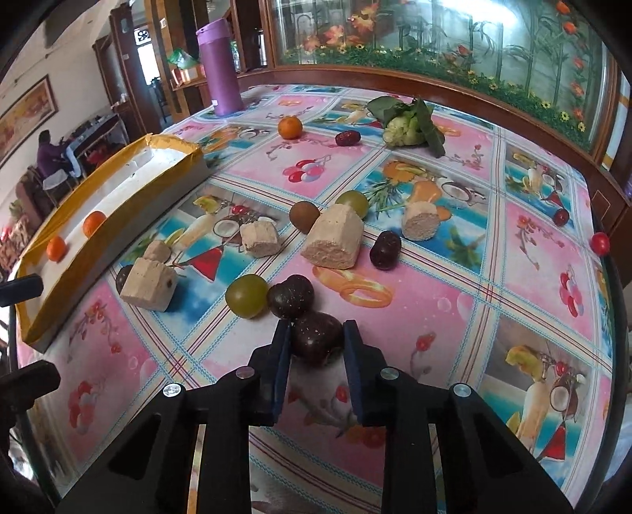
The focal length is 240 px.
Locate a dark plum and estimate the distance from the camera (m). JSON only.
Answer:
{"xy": [315, 331], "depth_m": 0.110}

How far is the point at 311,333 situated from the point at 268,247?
0.226 ft

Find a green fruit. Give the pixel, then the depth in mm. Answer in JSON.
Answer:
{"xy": [246, 295], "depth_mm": 129}

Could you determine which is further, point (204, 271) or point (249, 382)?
point (204, 271)

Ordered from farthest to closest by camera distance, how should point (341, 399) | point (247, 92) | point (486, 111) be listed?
1. point (486, 111)
2. point (247, 92)
3. point (341, 399)

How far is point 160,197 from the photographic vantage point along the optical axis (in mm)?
197

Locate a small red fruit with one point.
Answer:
(599, 242)

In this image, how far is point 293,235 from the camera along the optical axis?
17.7 centimetres

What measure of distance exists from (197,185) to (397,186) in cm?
20.7

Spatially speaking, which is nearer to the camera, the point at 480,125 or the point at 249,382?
the point at 249,382

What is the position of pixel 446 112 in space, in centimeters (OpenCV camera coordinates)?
(21.6, -24.9, 29.7)

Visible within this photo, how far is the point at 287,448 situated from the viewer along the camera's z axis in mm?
94

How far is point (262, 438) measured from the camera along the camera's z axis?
3.82 inches

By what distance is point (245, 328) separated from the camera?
136mm

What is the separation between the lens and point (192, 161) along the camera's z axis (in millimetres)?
209

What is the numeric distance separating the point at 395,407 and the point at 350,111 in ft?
1.33

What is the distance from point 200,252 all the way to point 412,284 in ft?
0.51

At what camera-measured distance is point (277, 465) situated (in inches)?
3.46

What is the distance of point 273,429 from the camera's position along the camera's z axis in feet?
0.33

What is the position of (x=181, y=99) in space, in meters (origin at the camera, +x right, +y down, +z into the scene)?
(-1.176, -1.454, 1.544)
